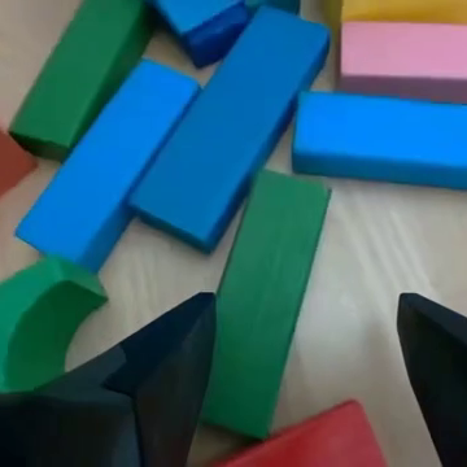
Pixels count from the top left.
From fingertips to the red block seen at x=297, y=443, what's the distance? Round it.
Approx. 0.04 m.
